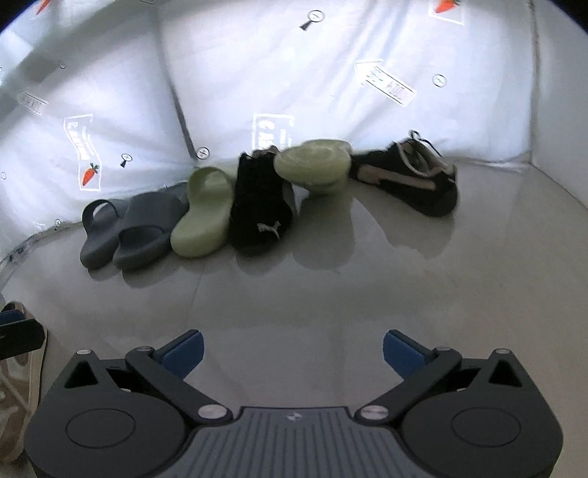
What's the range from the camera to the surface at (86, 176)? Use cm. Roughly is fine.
54 cm
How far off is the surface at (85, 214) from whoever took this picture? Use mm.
483 mm
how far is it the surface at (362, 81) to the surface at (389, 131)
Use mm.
122 mm
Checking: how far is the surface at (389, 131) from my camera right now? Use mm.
514 mm
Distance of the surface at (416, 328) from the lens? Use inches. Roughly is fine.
10 in
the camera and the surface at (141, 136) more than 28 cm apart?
yes
